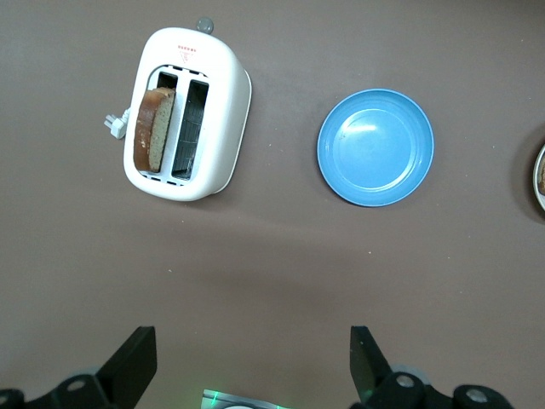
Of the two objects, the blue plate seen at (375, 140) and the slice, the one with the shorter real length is the slice.
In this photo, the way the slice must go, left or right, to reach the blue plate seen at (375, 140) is right.
